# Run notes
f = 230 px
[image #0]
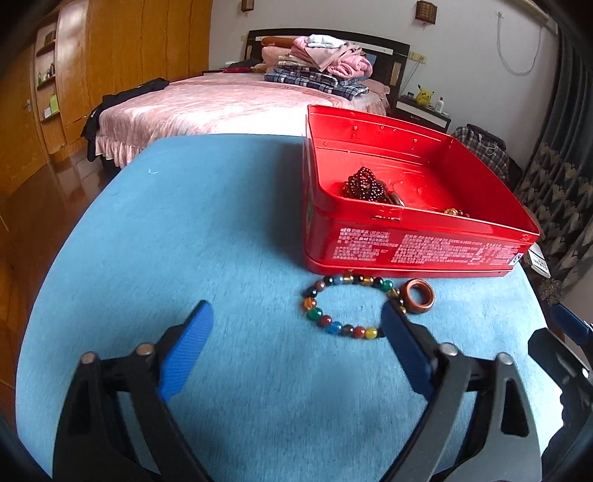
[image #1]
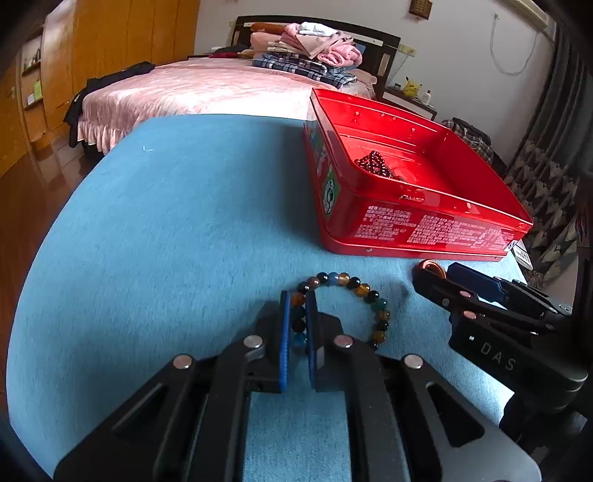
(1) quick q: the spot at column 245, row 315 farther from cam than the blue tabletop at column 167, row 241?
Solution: No.
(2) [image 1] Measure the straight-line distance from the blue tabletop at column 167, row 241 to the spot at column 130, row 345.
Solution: 7.7 cm.
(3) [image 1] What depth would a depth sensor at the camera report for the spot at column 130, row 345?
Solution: 9.2 cm.
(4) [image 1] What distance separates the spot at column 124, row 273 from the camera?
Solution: 11.9 cm.
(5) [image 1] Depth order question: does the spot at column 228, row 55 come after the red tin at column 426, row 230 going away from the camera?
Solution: Yes.
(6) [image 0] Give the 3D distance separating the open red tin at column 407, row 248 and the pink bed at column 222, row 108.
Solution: 71.3 cm.
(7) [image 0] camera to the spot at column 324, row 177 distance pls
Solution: 25.9 cm.
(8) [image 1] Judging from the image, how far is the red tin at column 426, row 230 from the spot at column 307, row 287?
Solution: 9.4 cm.
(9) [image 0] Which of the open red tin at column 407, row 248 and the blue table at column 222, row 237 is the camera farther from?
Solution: The blue table.
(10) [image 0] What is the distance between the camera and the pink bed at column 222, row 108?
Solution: 60.9 cm.
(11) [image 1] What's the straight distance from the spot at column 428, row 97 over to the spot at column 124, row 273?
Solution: 213.6 cm.
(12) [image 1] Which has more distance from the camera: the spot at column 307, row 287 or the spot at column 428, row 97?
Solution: The spot at column 428, row 97.
